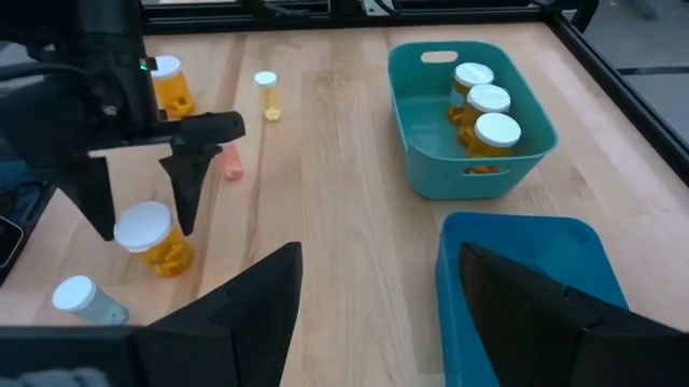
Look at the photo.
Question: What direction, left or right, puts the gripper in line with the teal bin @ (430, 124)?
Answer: The answer is right.

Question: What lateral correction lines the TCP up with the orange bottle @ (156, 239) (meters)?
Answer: Something like 0.162 m left.

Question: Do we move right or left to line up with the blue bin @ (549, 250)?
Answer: Right, that's it.

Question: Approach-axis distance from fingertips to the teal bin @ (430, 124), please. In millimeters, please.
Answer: 363 mm ahead.

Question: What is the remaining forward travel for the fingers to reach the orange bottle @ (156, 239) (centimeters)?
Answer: It's 15.0 cm.

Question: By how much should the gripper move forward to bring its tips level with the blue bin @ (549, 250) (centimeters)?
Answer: 18.2 cm along the approach axis.

